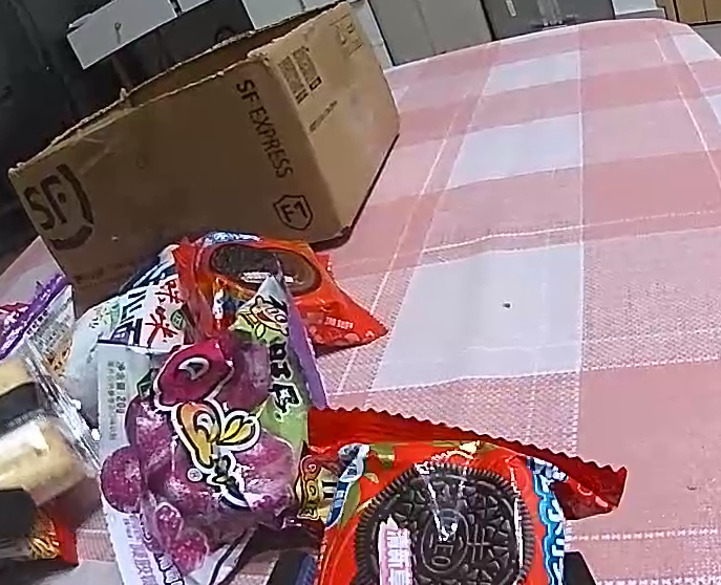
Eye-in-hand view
As far as I can tell, the point at (145, 149) is 372 millimeters from the camera.
Looking through the camera, the point at (91, 175) is about 395 millimeters away.
Seen from the camera, the point at (351, 569) lies at a depth of 103 millimeters.
distance from the point at (4, 373) to the point at (189, 203) is roughly 178 millimeters
